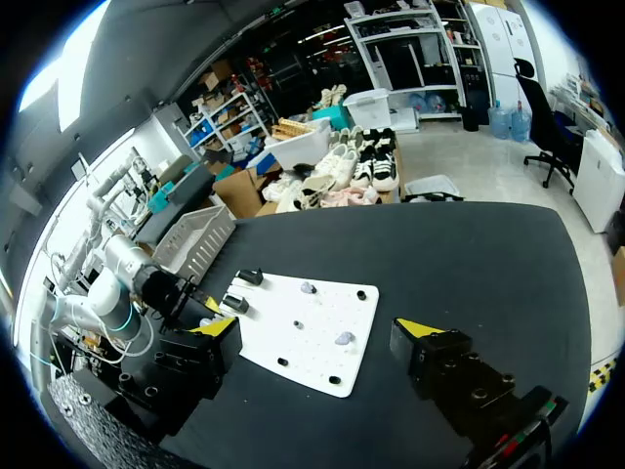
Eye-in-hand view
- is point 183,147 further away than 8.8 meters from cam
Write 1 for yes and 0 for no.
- 0
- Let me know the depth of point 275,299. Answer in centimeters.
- 33.5 centimeters
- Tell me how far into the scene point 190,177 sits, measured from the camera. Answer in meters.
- 1.260 meters
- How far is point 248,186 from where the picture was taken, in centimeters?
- 156.3 centimeters
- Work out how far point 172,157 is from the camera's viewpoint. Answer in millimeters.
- 3630 millimeters
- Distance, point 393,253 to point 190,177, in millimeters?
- 1507 millimeters
